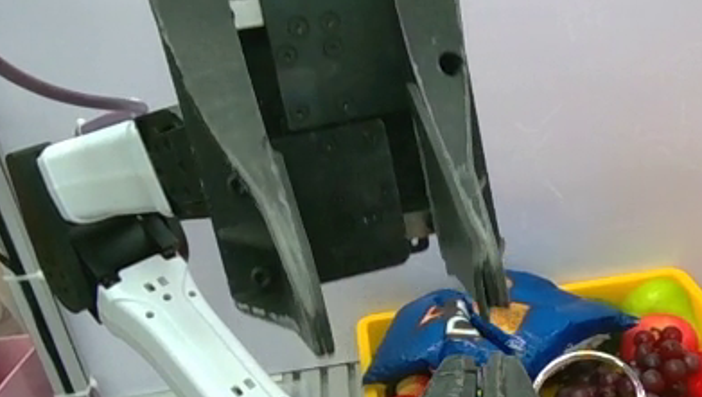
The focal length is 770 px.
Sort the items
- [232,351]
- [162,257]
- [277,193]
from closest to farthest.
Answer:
[277,193], [232,351], [162,257]

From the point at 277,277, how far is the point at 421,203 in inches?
2.27

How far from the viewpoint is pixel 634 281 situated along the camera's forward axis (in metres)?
0.816

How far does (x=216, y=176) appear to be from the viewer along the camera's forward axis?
0.813 ft

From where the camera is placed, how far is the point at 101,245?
587 mm

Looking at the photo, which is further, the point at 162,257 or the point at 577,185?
the point at 577,185

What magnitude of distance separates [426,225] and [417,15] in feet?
0.231

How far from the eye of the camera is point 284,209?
0.205 meters

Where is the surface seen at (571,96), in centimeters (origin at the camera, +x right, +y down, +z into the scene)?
(21.9, -10.2, 75.4)

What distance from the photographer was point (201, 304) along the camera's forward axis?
57.9 cm

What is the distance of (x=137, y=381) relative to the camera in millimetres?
845

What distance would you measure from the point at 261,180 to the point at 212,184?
4.1cm

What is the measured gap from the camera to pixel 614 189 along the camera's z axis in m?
0.795

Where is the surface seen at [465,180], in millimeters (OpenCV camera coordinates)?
(31, -5, 208)

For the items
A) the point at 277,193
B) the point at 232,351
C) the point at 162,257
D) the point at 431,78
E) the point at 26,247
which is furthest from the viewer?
the point at 26,247

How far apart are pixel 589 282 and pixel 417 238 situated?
61.3cm

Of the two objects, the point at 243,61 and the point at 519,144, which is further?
the point at 519,144

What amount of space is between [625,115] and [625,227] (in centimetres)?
12.6

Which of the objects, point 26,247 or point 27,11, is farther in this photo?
point 26,247

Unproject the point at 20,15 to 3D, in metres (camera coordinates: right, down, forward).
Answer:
(-0.268, -0.148, 0.708)

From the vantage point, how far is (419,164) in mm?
263

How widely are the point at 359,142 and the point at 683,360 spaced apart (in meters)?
0.511

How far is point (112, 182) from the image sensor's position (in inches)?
20.79
